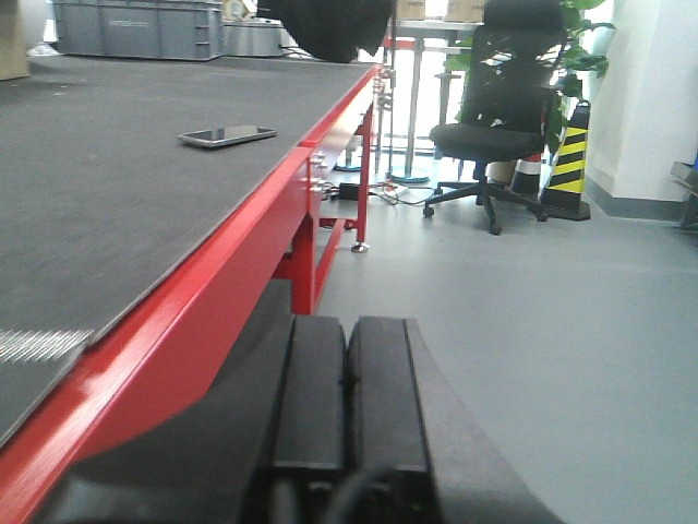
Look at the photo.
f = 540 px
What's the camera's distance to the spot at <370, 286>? It's 217.4 centimeters away.
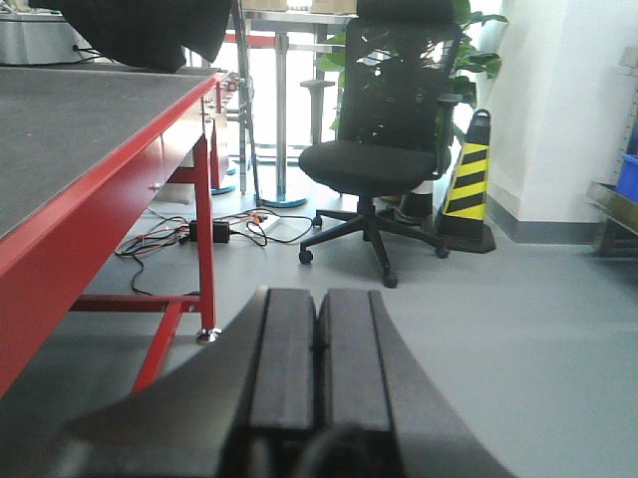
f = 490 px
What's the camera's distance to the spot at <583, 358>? It's 150.5 centimeters away.
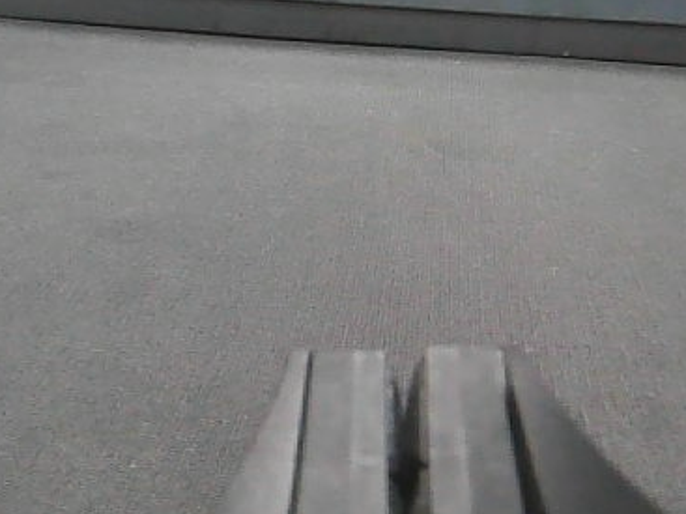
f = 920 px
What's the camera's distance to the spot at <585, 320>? It's 43.9 centimeters away.
